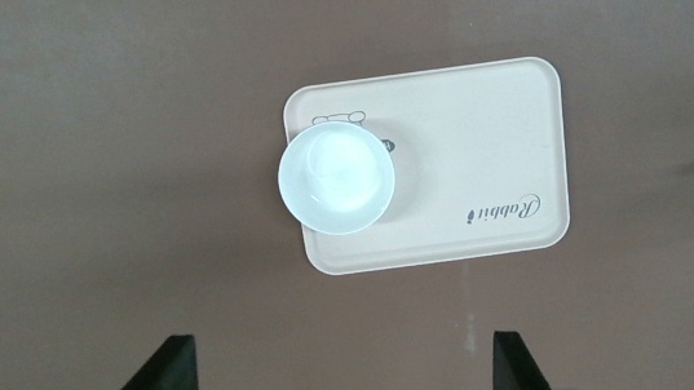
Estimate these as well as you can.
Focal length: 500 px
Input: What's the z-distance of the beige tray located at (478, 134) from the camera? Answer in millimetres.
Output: Around 565 millimetres.
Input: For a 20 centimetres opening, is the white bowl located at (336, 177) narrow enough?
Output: Yes.
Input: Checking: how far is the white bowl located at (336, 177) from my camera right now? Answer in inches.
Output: The depth is 21.9 inches.
